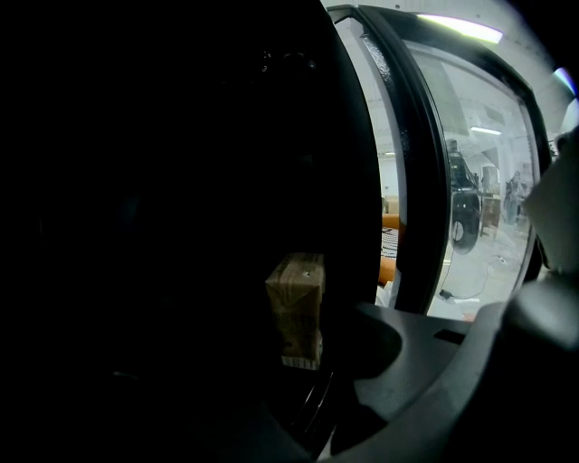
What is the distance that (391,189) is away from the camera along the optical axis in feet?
9.284

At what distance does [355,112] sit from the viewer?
87 mm

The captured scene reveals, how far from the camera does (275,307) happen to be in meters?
0.074

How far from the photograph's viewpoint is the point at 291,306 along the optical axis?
0.072 m

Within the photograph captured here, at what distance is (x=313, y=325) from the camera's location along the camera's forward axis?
7.2cm

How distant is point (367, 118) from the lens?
0.088 m

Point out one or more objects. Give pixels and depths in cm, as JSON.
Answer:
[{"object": "brown drink carton", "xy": [297, 307], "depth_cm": 7.2}]
